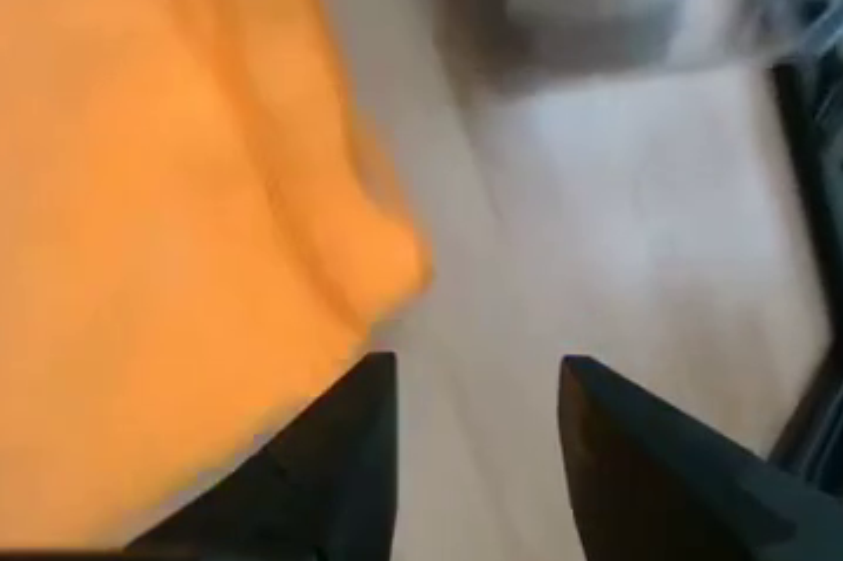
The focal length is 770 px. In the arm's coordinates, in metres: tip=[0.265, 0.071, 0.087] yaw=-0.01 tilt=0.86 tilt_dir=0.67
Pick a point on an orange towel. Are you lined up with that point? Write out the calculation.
Orange towel: pixel (43, 252)
Spot straight below the gripper: (216, 376)
Offset right in the picture: about -0.036 m
Offset up in the picture: about 0.025 m
Picture right, in the arm's axes = (cos(yaw), sin(yaw)) = (cos(-0.01), sin(-0.01)) = (1.000, -0.010)
Picture up, in the arm's axes = (-sin(yaw), cos(yaw)) = (0.010, 1.000)
Move = offset right * picture right + offset up * picture up = -0.036 * (1.000, -0.010) + 0.025 * (0.010, 1.000) = (-0.036, 0.025) m
Goal = tip + move = (0.265, 0.071) + (-0.036, 0.025) = (0.229, 0.096) m
Distance to move = sqrt((-0.036)^2 + 0.025^2) = 0.044 m
Lined up (within 0.02 m)? 0.044 >= 0.02, so no
